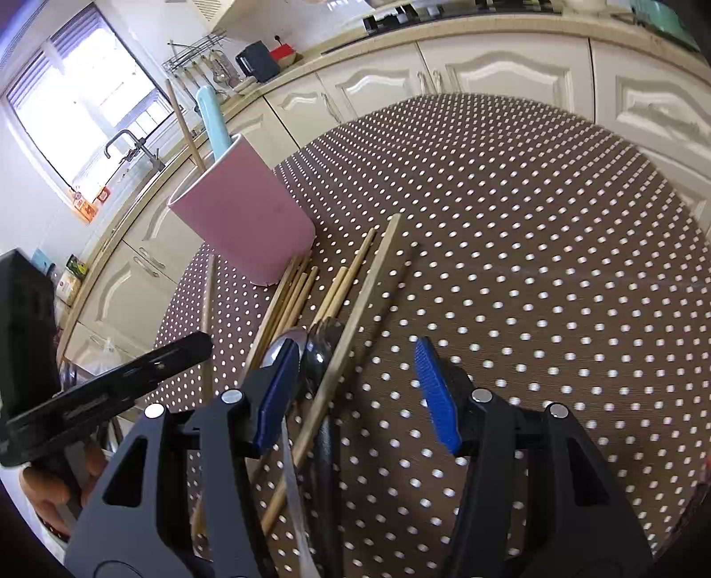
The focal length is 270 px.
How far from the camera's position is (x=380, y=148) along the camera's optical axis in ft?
0.969

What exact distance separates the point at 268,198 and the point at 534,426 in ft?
0.678

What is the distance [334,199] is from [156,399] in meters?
0.307

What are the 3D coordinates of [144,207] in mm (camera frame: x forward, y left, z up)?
(838, 858, 285)

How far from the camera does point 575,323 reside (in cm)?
11.3

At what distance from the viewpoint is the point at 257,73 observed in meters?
1.077

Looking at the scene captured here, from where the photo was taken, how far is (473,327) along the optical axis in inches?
5.62

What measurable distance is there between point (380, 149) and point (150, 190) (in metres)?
1.032

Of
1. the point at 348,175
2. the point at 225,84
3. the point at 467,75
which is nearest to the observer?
the point at 348,175

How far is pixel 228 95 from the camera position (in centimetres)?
135.8

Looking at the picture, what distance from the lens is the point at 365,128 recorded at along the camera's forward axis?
350 mm

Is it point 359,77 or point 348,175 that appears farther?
point 359,77

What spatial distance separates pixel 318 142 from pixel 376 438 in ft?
1.312

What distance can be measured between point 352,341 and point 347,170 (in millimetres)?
213

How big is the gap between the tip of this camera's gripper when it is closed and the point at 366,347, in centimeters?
3.7

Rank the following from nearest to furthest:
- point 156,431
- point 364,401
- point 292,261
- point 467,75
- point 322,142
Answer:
point 156,431
point 364,401
point 292,261
point 322,142
point 467,75

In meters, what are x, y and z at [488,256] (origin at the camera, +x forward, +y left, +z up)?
(0.162, -0.083, 0.014)

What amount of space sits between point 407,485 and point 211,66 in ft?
6.780

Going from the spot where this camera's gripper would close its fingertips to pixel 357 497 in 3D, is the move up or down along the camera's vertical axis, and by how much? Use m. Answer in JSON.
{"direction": "down", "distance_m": 0.081}

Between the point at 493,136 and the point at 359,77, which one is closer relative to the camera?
the point at 493,136

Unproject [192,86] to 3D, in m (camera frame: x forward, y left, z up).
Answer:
(1.188, 1.044, 1.210)

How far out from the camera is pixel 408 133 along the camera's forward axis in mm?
292

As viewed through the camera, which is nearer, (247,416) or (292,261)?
(247,416)

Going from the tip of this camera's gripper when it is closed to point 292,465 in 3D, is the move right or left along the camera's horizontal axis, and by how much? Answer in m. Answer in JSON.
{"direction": "left", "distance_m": 0.038}

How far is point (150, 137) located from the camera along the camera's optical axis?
1156 millimetres

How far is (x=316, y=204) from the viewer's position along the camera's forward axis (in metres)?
0.282

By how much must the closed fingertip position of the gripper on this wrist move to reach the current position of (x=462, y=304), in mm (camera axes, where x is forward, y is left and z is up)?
(24, -60, 21)
